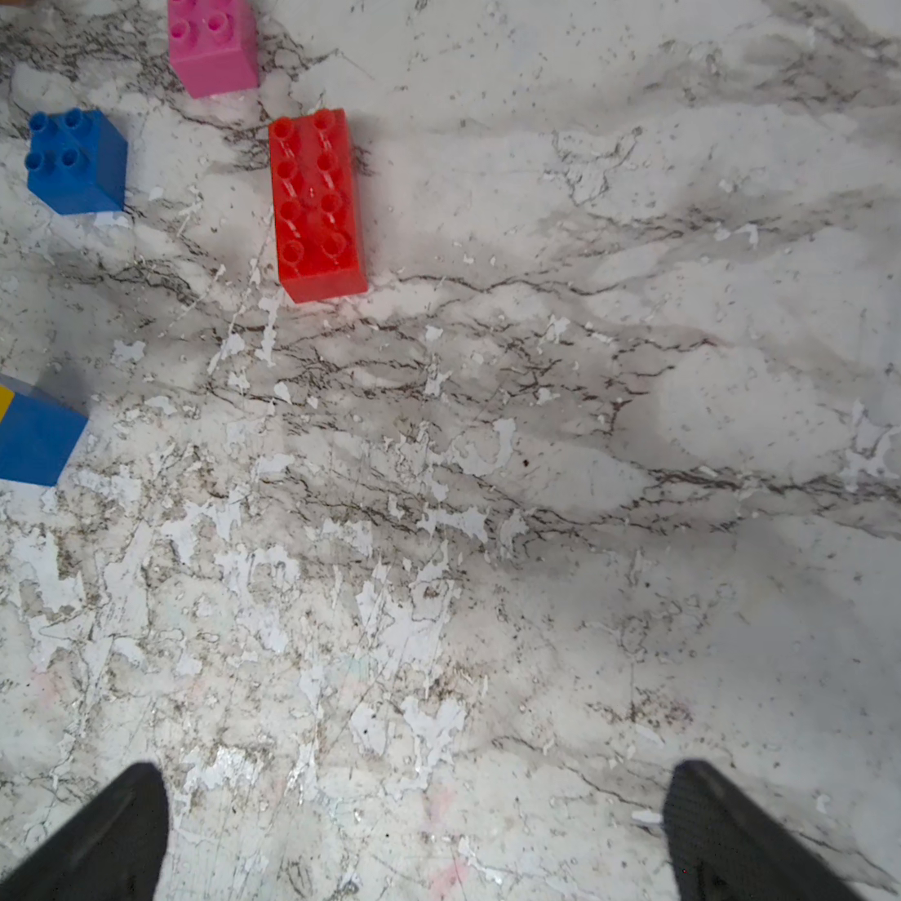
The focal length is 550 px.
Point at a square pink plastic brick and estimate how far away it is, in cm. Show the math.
Position in the image: (232, 59)
Endpoints: (169, 49), (256, 45)
Size in the image = √((256 - 169)² + (49 - 45)²) = 87 px
Real size ≈ 3.6 cm
Distance = focal length × real size / size in the image = 550 × 3.6 / 87 = 22.8 cm
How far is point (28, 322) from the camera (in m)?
0.246
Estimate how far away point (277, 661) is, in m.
0.215
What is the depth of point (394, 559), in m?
0.213
